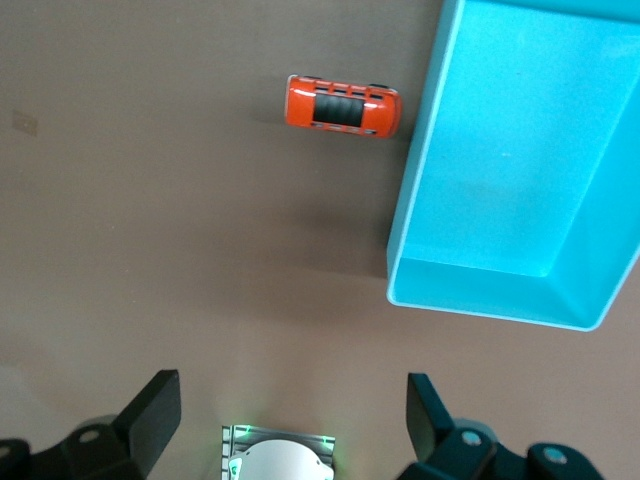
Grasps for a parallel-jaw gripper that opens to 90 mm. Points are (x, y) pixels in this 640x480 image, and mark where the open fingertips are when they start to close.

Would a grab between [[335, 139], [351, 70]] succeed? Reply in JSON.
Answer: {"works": true}

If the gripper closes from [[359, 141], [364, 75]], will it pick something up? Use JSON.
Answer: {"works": true}

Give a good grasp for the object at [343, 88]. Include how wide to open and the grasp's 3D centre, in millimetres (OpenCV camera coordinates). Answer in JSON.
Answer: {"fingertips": [[339, 139], [348, 71]], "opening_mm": 68, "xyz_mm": [22, -141, 405]}

